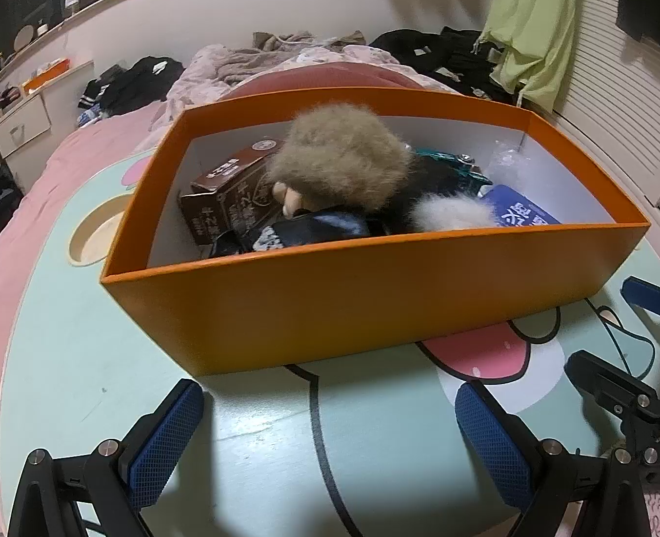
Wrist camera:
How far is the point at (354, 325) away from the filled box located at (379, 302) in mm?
The Euclidean distance from the point at (354, 325) to the filled box located at (379, 302) measures 15 mm.
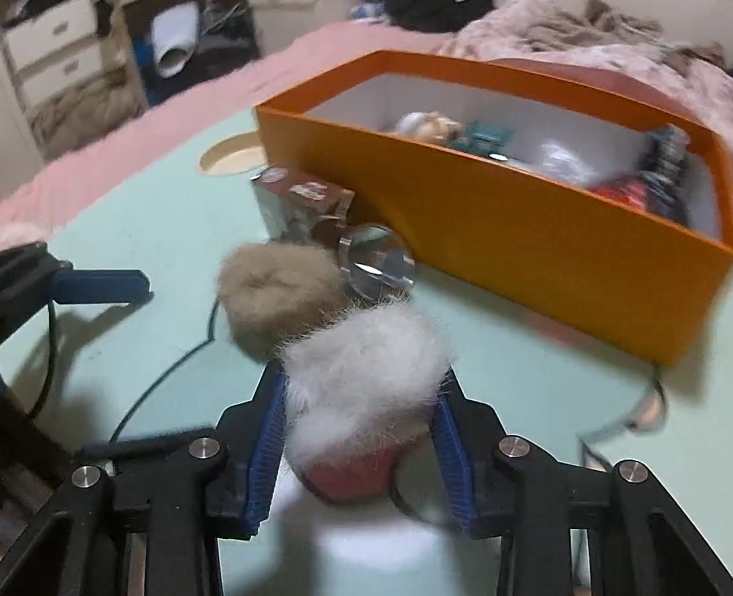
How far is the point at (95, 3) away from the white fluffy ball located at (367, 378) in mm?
The Euclidean distance from the point at (95, 3) to the white fluffy ball located at (367, 378) measures 1929 mm.
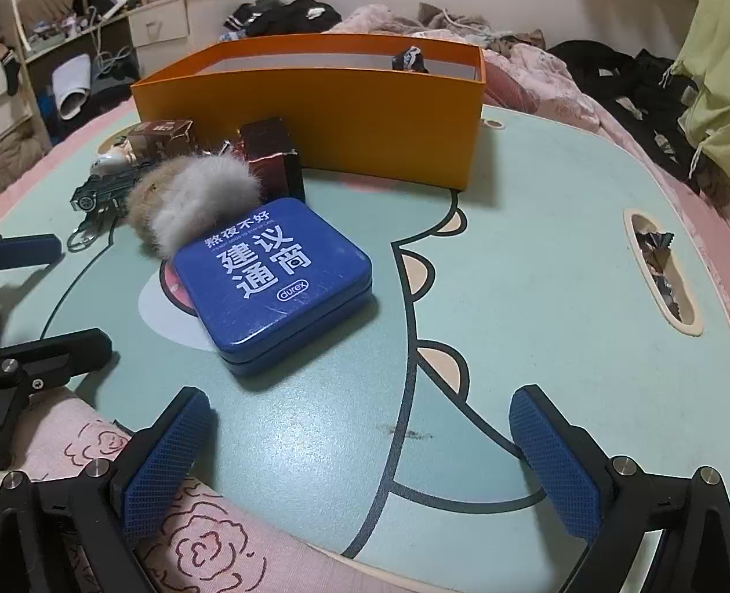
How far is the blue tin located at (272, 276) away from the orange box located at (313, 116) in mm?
The Euclidean distance from the blue tin located at (272, 276) to the orange box located at (313, 116) measures 107 mm.
